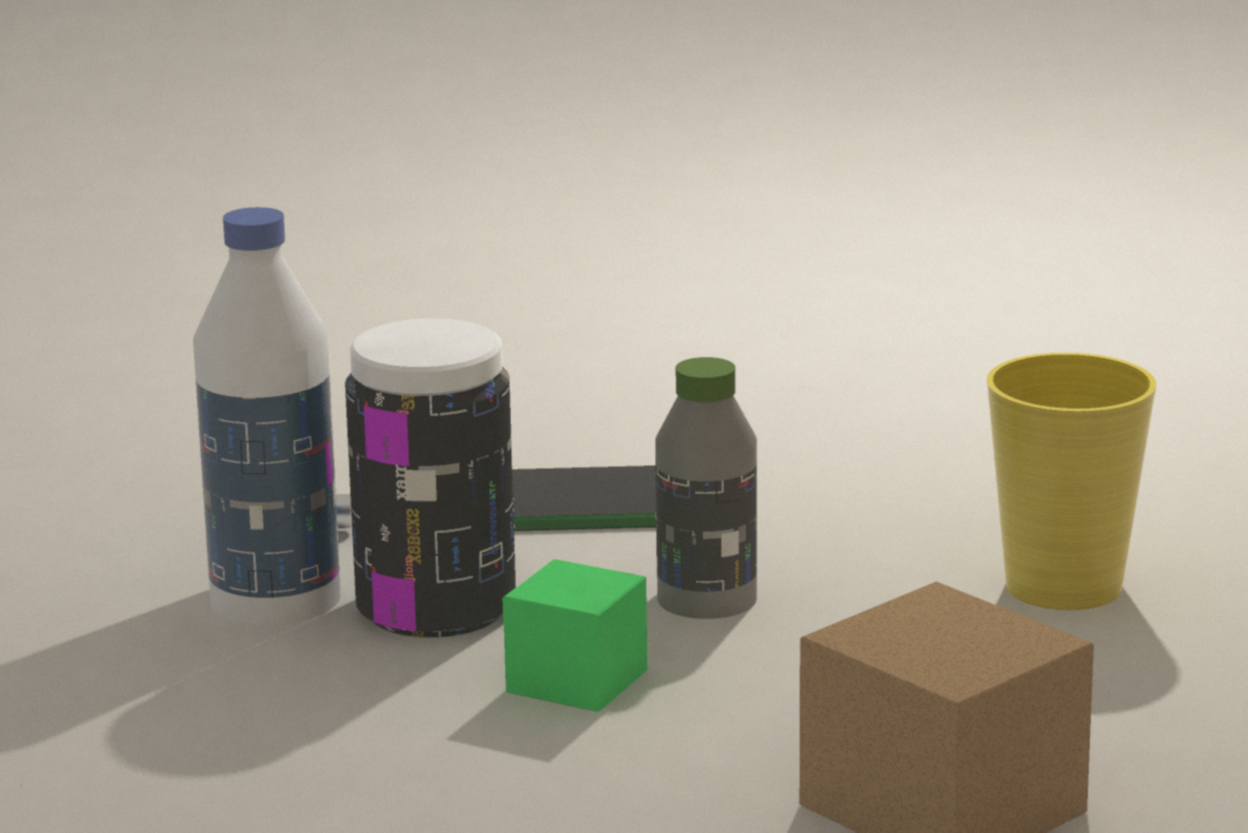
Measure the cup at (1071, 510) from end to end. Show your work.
Physical size ≈ 13.3 cm
Edges: (1071, 352), (1071, 610)
Apparent size = 610 - 352 = 258 px
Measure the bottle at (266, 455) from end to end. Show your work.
Physical size ≈ 21.1 cm
Edges: (252, 207), (277, 623)
Apparent size = √((277 - 252)² + (623 - 207)²) = 417 px
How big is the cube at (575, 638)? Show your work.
Physical size ≈ 7.2 cm
Edges: (575, 563), (575, 706)
Apparent size = 706 - 563 = 143 px
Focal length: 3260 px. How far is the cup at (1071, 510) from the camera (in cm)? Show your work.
Distance = focal length × physical size / apparent size = 3260 × 13.3 / 258 = 168.1 cm
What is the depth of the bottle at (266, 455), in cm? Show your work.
Distance = focal length × physical size / apparent size = 3260 × 21.1 / 417 = 165.0 cm
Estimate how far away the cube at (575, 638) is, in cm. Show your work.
Distance = focal length × physical size / apparent size = 3260 × 7.2 / 143 = 164.1 cm
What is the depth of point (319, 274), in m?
2.167
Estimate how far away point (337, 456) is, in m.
1.860
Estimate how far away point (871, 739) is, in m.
1.407
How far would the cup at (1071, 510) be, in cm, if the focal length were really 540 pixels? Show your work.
Distance = focal length × physical size / apparent size = 540 × 13.3 / 258 = 27.8 cm
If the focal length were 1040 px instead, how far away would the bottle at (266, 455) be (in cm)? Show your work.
Distance = focal length × physical size / apparent size = 1040 × 21.1 / 417 = 52.6 cm
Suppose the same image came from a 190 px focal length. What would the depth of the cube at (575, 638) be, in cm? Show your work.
Distance = focal length × physical size / apparent size = 190 × 7.2 / 143 = 9.6 cm
